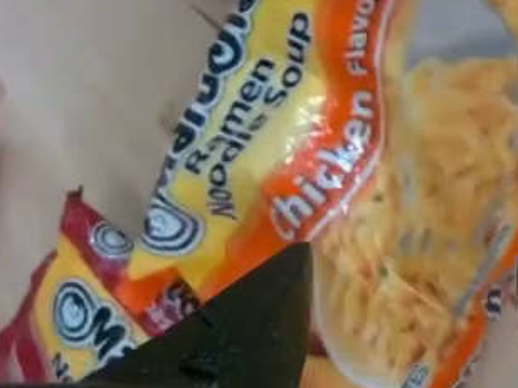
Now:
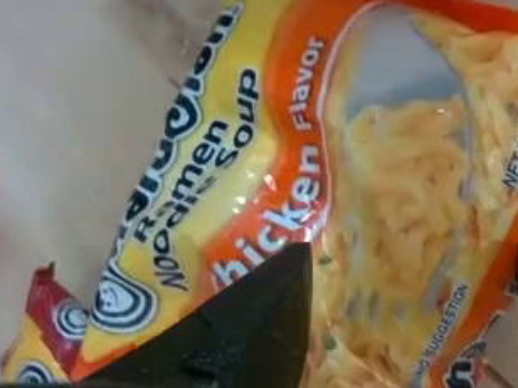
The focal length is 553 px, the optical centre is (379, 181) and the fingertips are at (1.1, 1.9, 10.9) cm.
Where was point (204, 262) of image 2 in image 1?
[263, 196]
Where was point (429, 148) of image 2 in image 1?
[483, 102]
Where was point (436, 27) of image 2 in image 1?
out of view
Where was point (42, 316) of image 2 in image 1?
[78, 236]
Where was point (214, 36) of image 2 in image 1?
out of view
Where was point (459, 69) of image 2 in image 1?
[515, 29]
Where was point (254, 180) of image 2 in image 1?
[306, 121]
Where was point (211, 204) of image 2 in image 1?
[265, 141]
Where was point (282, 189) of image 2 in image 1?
[335, 131]
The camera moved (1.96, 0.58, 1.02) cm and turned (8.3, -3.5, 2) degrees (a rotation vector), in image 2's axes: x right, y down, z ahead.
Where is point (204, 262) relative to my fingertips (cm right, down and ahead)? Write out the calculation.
Same point in image 1: (263, 196)
Lens distortion: small
With the camera's turn undone = (263, 196) rotated by (-8.3, 3.5, -2) degrees = (298, 280)
Disparity in x = 298 - 204 = 94 px
Pixels from centre = 298 - 379 = -81 px
Depth = (focal length · move right - pixels from centre · move ahead) / disparity = (553 · 1.96 - (-81) · 1.02) / 94 = (1083.88 - (-82.62)) / 94 = 1166.5 / 94 = 12.4 cm
Right of the camera = (x - centre x) · depth / focal length = (204 - 379) · 12.4 / 553 = -3.9 cm
Down from the camera = (y - centre y) · depth / focal length = (262 - 181) · 12.4 / 553 = 1.8 cm
Offset = (right, down, depth) - fingertips = (-3.9, 1.8, 12.4) - (1.1, 1.9, 10.9) = (-5.0, -0.1, 1.5) cm
Between the fingers? maybe
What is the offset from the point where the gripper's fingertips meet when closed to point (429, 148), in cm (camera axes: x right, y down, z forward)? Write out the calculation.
Same point in image 1: (483, 102)
Lens distortion: small
With the camera's turn undone = (483, 102) rotated by (-8.3, 3.5, -2) degrees = (516, 178)
Disparity in x = 516 - 429 = 87 px
Pixels from centre = 516 - 379 = 137 px
Depth = (focal length · move right - pixels from centre · move ahead) / disparity = (553 · 1.96 - 137 · 1.02) / 87 = (1083.88 - 139.74) / 87 = 944.14 / 87 = 10.9 cm
Right of the camera = (x - centre x) · depth / focal length = (429 - 379) · 10.9 / 553 = 1.0 cm
Down from the camera = (y - centre y) · depth / focal length = (148 - 181) · 10.9 / 553 = -0.7 cm
Offset = (right, down, depth) - fingertips = (1.0, -0.7, 10.9) - (1.1, 1.9, 10.9) = (-0.1, -2.6, 0.0) cm
Between the fingers? no
